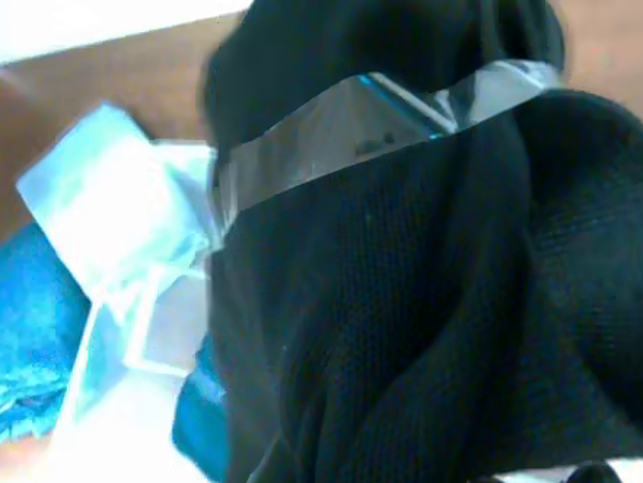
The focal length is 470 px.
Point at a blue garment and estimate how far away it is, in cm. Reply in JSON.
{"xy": [22, 304], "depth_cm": 57.0}
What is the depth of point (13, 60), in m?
0.847
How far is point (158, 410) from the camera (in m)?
0.502
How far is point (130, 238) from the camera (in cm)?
52.6
